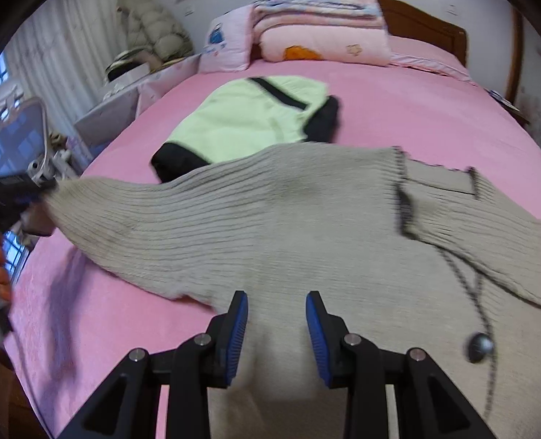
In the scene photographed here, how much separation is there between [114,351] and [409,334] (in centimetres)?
29.3

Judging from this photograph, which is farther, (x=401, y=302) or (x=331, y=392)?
(x=401, y=302)

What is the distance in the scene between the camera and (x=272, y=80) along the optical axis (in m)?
0.404

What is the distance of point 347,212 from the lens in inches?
9.25

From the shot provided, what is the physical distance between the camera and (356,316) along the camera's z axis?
6.28 inches

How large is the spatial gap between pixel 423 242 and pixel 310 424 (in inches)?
8.13

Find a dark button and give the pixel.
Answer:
(479, 347)

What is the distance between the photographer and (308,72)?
69.5 centimetres

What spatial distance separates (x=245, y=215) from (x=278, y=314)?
0.114 metres

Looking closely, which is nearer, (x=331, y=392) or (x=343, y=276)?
(x=331, y=392)

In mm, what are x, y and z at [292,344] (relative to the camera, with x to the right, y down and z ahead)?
(17, 98, 154)

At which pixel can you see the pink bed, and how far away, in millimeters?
(421, 109), 443 millimeters

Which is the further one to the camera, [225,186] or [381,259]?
[225,186]

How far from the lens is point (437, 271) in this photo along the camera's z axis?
170 millimetres

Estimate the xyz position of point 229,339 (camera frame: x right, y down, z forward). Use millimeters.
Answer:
(-17, 47, 77)

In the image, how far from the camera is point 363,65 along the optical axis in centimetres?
77.9

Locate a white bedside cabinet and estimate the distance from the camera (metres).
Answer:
(108,113), 0.793 metres

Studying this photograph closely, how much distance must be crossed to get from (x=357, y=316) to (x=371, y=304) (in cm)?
1.6

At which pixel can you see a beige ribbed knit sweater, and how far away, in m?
[294, 225], 0.229 m

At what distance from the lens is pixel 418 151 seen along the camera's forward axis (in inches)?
12.25

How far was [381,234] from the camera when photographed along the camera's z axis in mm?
210

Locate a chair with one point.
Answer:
(17, 142)
